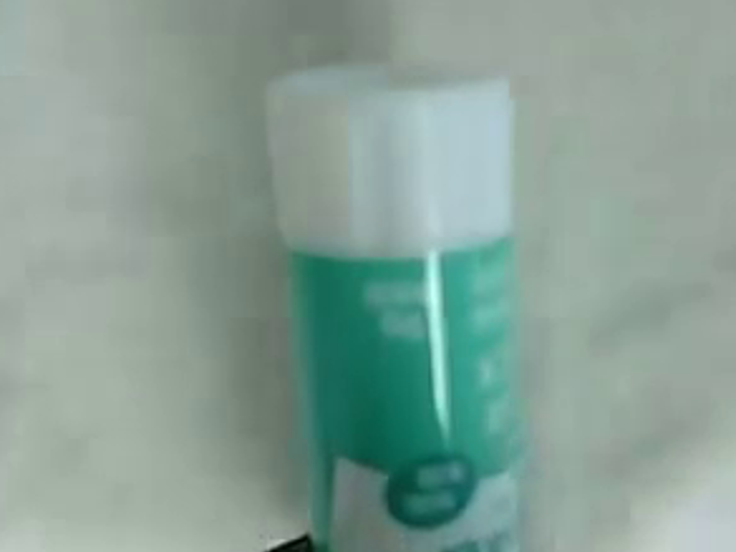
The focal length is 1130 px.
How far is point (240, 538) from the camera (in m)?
0.13
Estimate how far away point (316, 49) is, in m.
0.11
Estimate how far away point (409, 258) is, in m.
0.10
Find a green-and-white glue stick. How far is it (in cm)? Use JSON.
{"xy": [391, 160], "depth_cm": 9.9}
